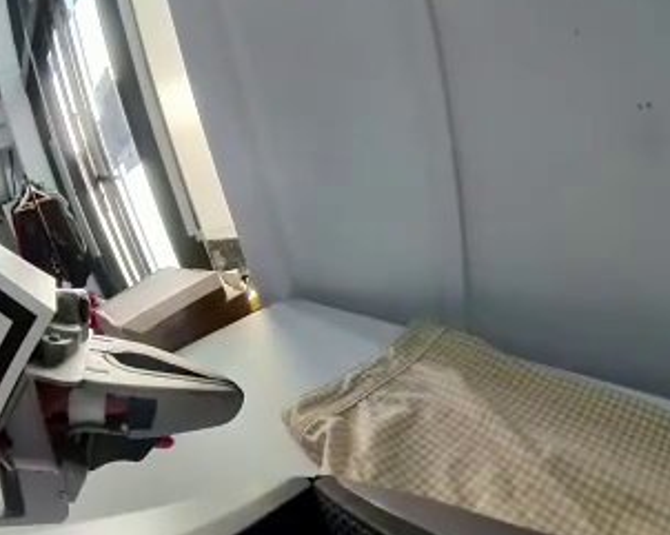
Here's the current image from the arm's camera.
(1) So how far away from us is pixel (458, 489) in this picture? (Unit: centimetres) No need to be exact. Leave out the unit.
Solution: 17
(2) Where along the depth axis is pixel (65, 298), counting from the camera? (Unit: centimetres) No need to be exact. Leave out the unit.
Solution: 17
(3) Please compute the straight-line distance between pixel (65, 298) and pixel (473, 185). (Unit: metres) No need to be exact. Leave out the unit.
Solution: 0.34
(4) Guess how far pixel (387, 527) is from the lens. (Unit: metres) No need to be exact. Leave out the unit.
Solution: 0.07
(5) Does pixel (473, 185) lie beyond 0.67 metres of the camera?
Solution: No.
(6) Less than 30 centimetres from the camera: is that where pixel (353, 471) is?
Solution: Yes.
